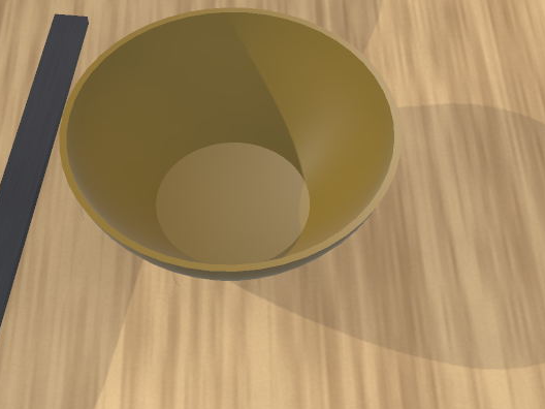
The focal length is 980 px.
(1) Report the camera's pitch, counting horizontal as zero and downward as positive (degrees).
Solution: 54
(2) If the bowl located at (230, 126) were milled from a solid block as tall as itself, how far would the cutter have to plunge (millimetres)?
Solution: 33
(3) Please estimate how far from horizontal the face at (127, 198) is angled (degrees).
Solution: 53
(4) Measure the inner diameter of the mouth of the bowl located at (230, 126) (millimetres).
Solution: 85
